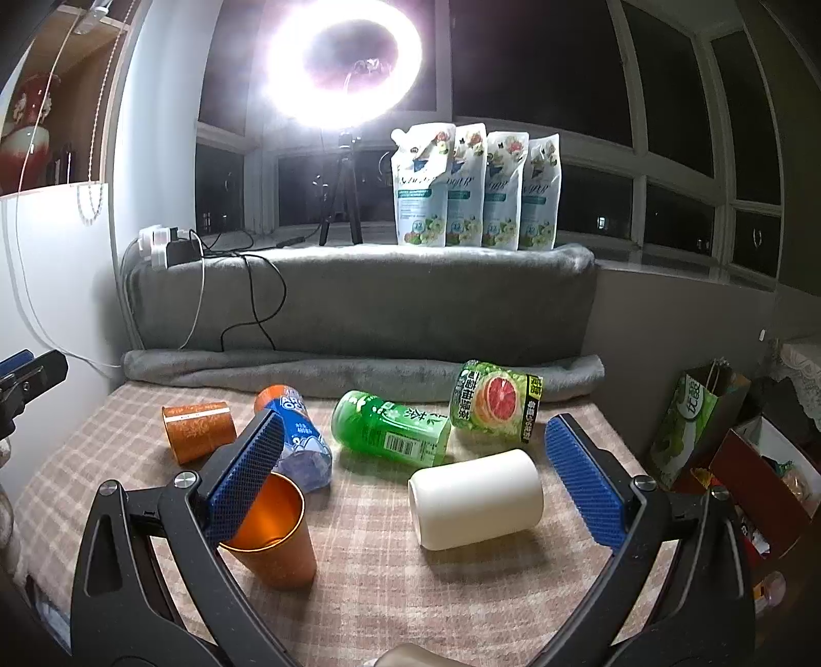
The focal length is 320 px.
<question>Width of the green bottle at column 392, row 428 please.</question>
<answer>It's about 0.059 m across.</answer>
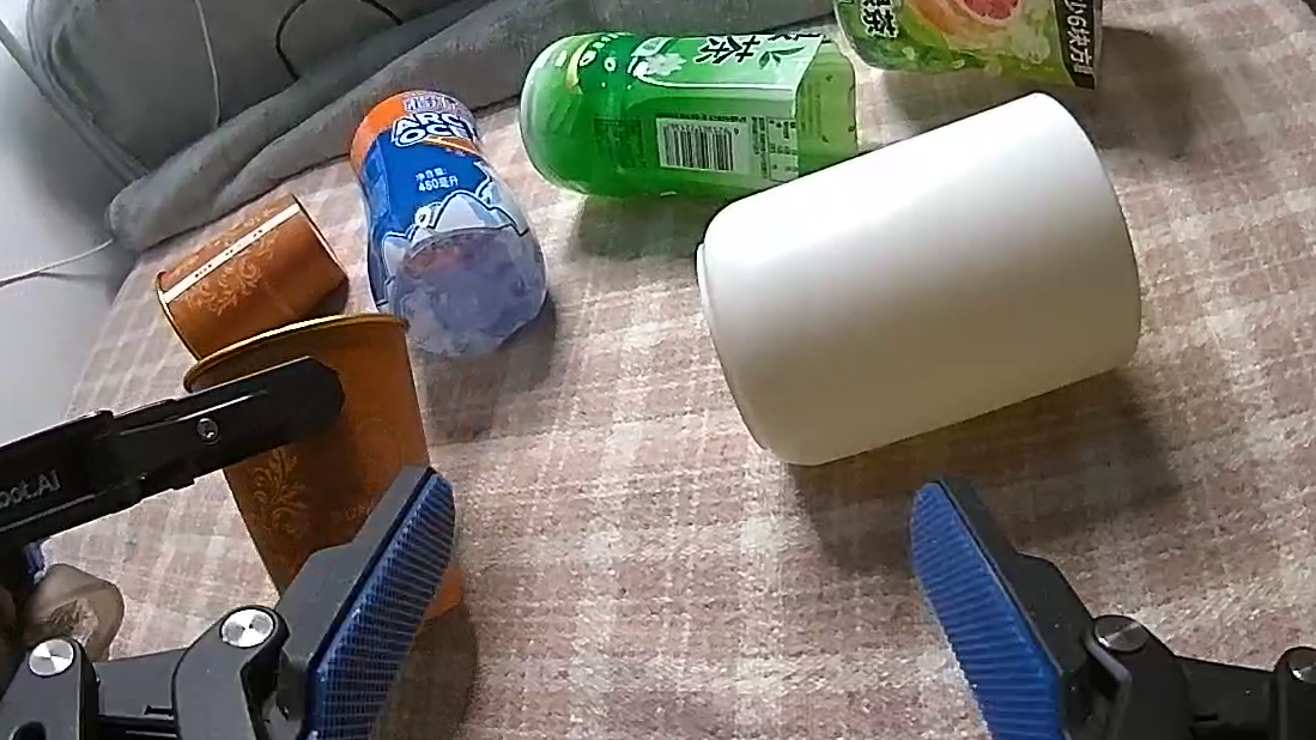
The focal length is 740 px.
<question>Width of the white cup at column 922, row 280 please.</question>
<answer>It's about 0.067 m across.</answer>
